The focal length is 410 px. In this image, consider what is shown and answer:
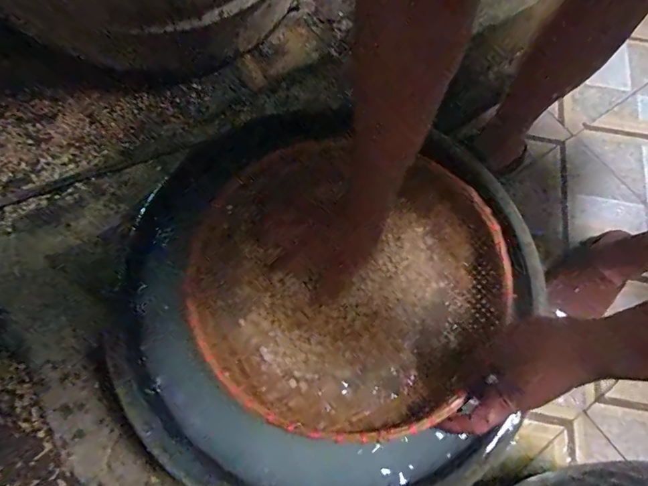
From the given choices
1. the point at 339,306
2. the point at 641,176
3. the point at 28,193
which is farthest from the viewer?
the point at 641,176

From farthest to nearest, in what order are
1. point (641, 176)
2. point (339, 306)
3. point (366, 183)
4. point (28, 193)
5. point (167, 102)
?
point (641, 176) → point (167, 102) → point (28, 193) → point (366, 183) → point (339, 306)

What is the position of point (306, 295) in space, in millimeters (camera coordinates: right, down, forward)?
(-20, 61, 474)

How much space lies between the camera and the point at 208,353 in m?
0.419

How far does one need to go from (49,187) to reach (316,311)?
0.471 metres

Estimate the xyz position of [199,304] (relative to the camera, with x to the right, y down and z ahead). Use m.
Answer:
(-0.145, 0.072, 0.471)

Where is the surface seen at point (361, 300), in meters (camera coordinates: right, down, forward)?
(0.044, 0.067, 0.475)

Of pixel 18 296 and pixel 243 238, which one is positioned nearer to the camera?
pixel 243 238

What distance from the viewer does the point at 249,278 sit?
49.0cm

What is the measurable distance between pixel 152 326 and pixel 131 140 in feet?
1.173

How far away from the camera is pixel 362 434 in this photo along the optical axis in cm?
37.9

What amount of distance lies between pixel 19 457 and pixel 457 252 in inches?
23.49

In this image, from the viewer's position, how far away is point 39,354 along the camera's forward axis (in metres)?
0.537

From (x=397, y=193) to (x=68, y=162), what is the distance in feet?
1.699

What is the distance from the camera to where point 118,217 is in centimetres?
61.4

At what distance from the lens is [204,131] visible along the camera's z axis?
68.1cm

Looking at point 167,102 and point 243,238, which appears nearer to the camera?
point 243,238

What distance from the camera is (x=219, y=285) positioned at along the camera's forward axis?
0.482 meters

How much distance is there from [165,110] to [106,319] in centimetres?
35.2

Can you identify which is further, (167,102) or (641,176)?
(641,176)

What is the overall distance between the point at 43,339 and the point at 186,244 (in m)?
0.248

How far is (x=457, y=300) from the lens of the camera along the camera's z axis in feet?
1.587

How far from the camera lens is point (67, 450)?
1.651 feet
